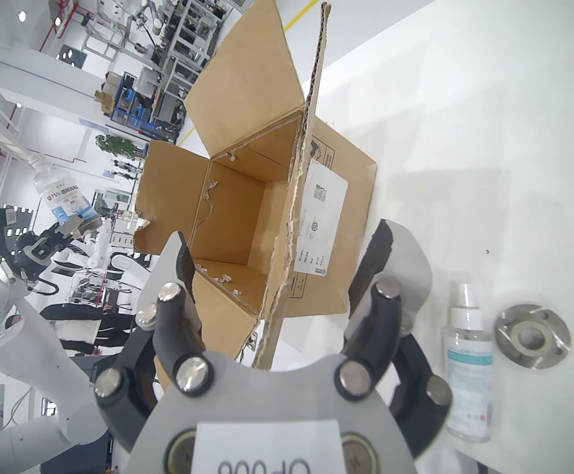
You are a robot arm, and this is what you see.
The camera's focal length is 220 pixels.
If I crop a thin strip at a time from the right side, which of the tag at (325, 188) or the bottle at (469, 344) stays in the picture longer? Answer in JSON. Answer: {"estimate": "the tag"}
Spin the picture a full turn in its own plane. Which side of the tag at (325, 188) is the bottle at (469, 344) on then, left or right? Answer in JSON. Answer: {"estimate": "right"}
